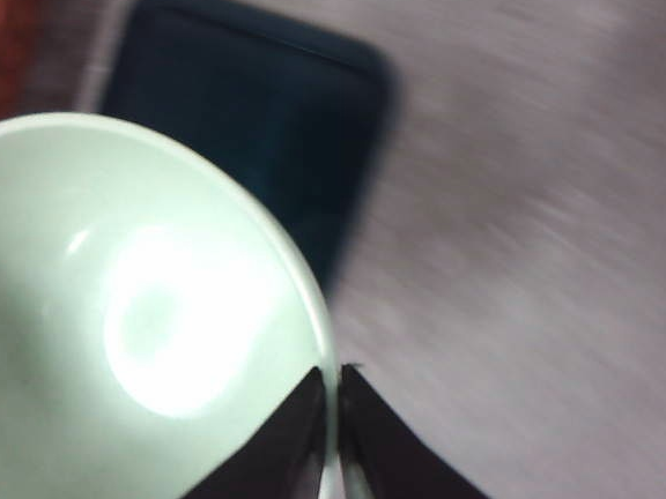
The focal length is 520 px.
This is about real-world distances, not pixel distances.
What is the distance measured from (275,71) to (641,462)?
27.2 centimetres

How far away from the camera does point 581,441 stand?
0.259 m

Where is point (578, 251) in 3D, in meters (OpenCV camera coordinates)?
(0.122, 0.001, 0.260)

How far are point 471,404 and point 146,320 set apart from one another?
6.88 inches

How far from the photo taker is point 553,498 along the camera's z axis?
0.855 ft

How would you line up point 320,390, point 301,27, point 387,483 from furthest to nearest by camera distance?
1. point 301,27
2. point 320,390
3. point 387,483

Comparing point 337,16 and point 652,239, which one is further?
point 337,16

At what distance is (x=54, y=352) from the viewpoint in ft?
0.549

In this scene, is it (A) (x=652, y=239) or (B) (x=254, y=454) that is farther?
(A) (x=652, y=239)

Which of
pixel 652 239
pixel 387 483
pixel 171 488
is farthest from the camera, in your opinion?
pixel 652 239

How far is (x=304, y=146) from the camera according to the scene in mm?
282

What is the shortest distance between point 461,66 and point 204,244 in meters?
0.181

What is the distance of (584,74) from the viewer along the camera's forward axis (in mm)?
261

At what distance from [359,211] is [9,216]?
0.165 meters

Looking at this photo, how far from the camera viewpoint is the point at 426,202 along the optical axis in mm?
274

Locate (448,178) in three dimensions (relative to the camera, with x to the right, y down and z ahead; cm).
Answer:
(6.0, -3.7, 27.2)

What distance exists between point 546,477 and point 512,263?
108 millimetres

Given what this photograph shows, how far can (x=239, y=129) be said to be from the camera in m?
0.289

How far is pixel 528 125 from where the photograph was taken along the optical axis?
0.265 meters

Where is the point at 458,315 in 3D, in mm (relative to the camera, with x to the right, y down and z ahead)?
(65, 34, 270)

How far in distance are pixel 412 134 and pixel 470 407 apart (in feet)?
0.475

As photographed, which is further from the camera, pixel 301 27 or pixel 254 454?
pixel 301 27

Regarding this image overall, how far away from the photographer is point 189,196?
0.147 m
